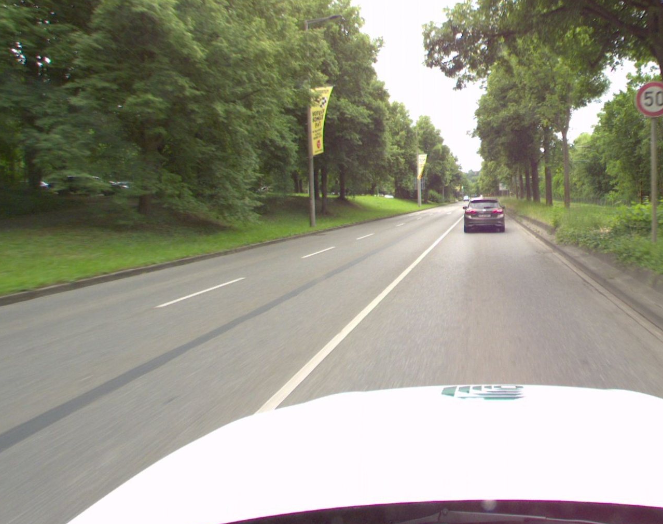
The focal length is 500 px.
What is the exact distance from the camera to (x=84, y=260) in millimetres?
14091

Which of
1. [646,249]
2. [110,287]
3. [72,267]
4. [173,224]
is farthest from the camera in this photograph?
[173,224]

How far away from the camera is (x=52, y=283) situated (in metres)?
11.6

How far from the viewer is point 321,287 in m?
9.06

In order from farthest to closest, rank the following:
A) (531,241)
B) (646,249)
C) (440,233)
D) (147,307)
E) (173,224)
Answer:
(173,224) > (440,233) > (531,241) > (147,307) > (646,249)

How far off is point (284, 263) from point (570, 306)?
8.07m

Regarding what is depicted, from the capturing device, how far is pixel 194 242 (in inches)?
764

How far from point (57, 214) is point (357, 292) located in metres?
20.4

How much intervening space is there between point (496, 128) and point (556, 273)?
25.2 metres

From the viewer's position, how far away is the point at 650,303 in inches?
215

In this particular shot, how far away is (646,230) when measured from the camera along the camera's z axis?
10.2 meters

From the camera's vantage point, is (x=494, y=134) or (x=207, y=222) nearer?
(x=207, y=222)

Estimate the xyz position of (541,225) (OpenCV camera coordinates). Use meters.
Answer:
(8.68, -1.36, 19.65)

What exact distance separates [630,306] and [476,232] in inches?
576

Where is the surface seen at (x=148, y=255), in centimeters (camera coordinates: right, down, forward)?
(-454, -27, 1533)

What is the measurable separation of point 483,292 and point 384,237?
39.3 feet

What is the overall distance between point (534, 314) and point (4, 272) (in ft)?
37.0

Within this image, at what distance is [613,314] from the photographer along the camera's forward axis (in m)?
5.80

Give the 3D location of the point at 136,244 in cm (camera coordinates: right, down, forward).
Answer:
(-560, -64, 1773)

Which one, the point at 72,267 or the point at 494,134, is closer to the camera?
the point at 72,267

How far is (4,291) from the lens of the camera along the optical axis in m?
10.7

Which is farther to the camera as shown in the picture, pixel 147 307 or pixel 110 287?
pixel 110 287

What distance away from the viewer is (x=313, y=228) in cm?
2605
